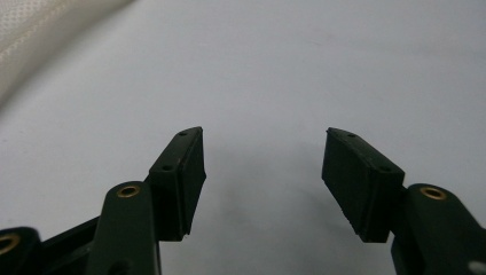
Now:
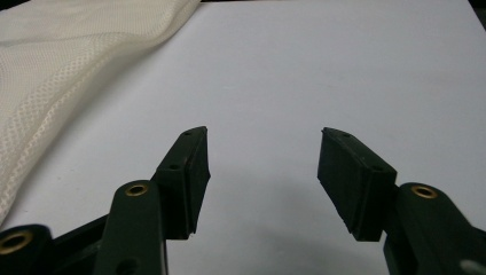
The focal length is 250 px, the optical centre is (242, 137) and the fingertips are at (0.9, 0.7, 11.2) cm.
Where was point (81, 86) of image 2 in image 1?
[33, 37]
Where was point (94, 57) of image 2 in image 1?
[47, 3]
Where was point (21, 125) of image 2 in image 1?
out of view
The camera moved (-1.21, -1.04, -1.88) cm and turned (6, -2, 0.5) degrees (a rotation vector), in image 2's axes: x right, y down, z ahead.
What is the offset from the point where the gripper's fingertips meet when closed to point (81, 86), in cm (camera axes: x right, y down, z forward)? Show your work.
In image 1: (33, 37)
Lens distortion: small
With the camera's turn undone = (33, 37) rotated by (-6, 2, -0.5) degrees = (53, 70)
Parallax in x = 53 - 81 = -28 px
Pixels from centre = 53 - 242 = -189 px
Depth = (focal length * move right - pixels from centre * move ahead) / parallax = (250 * (-1.21) - (-189) * (-1.88)) / (-28) = (-302.5 - 355.32) / (-28) = -657.82 / (-28) = 23.5 cm
Right of the camera ≈ -15.3 cm
Down from the camera ≈ -4.8 cm
Offset = (right, down, depth) - fingertips = (-15.3, -4.8, 23.5) - (0.9, 0.7, 11.2) = (-16.2, -5.5, 12.3) cm
Would the fingertips close on that exact spot? no
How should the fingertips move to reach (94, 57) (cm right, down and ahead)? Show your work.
In image 1: (47, 3)
Lens distortion: small
With the camera's turn undone = (47, 3) rotated by (-6, 2, -0.5) degrees = (68, 39)
Parallax in x = 68 - 94 = -26 px
Pixels from centre = 68 - 242 = -174 px
Depth = (focal length * move right - pixels from centre * move ahead) / parallax = (250 * (-1.21) - (-174) * (-1.88)) / (-26) = (-302.5 - 327.12) / (-26) = -629.62 / (-26) = 24.2 cm
Right of the camera ≈ -14.5 cm
Down from the camera ≈ -7.8 cm
Offset = (right, down, depth) - fingertips = (-14.5, -7.8, 24.2) - (0.9, 0.7, 11.2) = (-15.4, -8.5, 13.0) cm
Would the fingertips close on that exact spot? no
